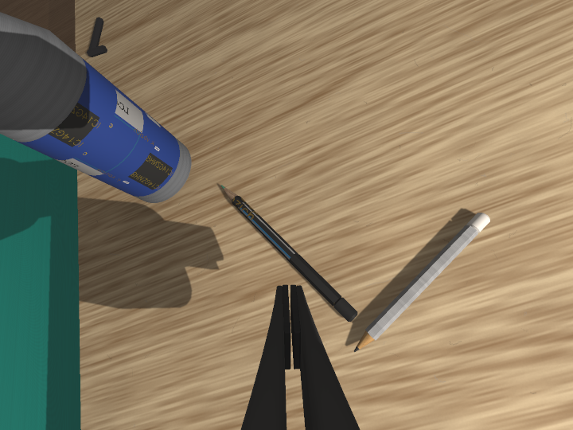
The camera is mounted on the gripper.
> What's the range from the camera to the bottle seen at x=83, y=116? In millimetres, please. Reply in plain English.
From where the picture was taken, the bottle seen at x=83, y=116 is about 152 millimetres away.
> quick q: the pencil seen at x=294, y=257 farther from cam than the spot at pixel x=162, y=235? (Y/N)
N
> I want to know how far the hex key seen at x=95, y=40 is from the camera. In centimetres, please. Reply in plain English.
The depth of the hex key seen at x=95, y=40 is 31.9 centimetres.
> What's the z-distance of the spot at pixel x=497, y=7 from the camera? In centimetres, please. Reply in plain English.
The range from the camera to the spot at pixel x=497, y=7 is 19.9 centimetres.
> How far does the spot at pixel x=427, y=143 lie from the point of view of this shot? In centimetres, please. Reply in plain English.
In this image, the depth of the spot at pixel x=427, y=143 is roughly 18.5 centimetres.
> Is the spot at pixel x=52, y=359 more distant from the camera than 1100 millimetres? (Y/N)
N
